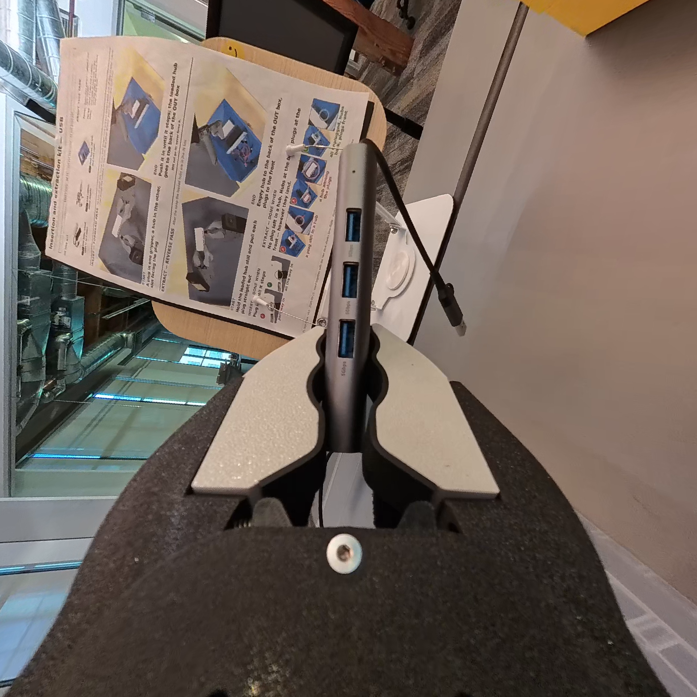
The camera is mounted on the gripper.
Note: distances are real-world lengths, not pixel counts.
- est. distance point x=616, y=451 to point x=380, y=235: 227.2cm.
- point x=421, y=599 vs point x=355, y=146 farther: Point x=355, y=146.
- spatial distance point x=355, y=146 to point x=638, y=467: 24.2cm.
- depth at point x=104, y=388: 487.2cm.
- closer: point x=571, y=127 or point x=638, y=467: Point x=638, y=467.
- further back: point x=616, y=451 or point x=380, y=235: Point x=380, y=235.
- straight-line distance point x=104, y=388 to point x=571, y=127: 633.8cm.
